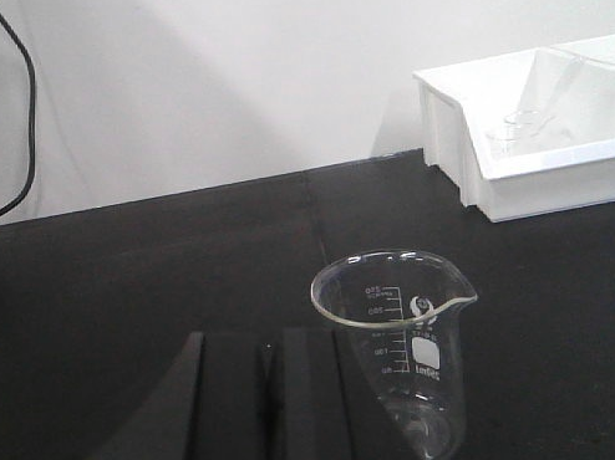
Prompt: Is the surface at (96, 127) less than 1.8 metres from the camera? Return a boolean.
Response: true

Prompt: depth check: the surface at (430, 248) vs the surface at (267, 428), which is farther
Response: the surface at (430, 248)

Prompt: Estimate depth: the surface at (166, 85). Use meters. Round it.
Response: 0.78 metres

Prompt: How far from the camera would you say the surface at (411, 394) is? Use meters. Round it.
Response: 0.33 metres

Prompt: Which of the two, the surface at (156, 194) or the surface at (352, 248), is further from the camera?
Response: the surface at (156, 194)

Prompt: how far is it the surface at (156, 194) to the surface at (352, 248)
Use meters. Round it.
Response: 0.35 metres

